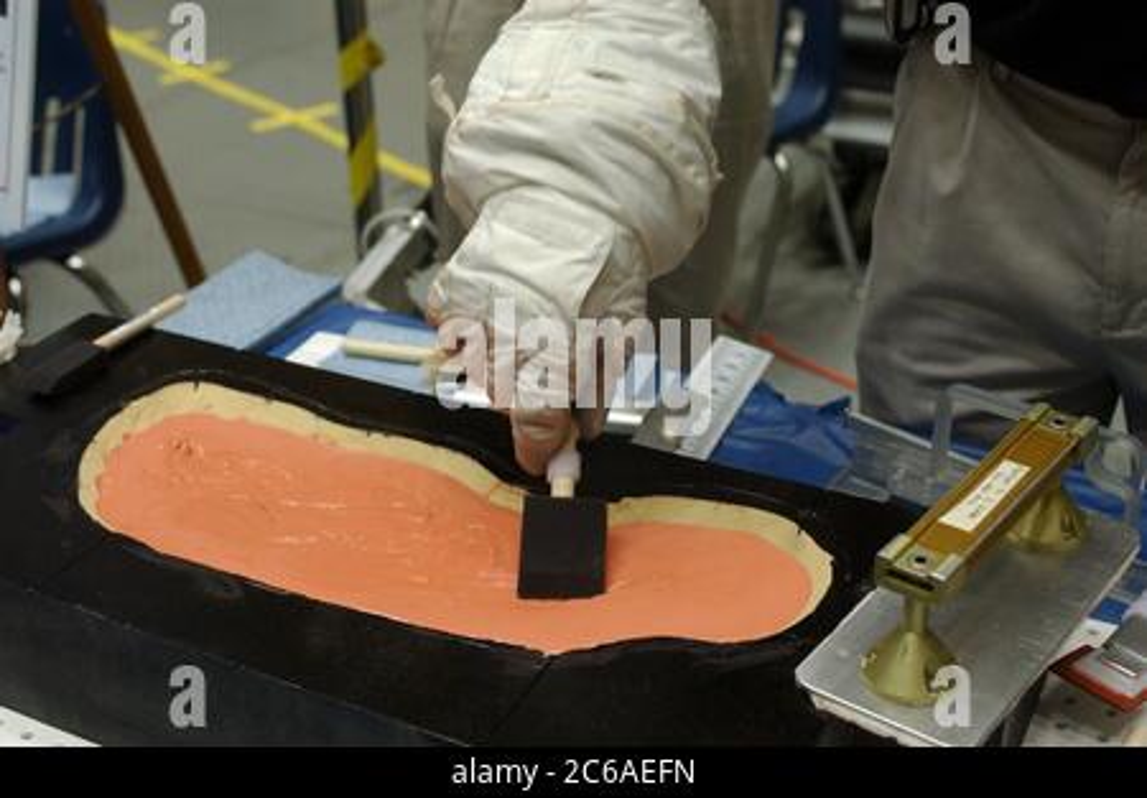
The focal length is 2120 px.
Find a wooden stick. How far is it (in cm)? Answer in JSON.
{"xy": [388, 350], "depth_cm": 151.8}
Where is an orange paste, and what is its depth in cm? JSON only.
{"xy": [421, 541], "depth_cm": 124.4}
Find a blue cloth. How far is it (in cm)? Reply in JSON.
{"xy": [251, 302], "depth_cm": 158.5}
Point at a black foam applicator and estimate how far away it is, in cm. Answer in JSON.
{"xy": [562, 539], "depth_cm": 120.0}
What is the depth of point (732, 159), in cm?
172.5
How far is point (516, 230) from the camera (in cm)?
117.1
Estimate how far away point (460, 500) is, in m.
1.26
